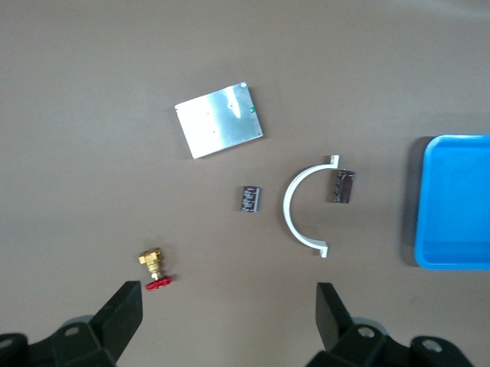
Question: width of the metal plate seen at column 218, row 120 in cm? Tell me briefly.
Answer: I'd estimate 13 centimeters.

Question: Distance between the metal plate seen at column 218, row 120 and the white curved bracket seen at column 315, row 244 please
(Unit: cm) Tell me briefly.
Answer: About 30 centimeters.

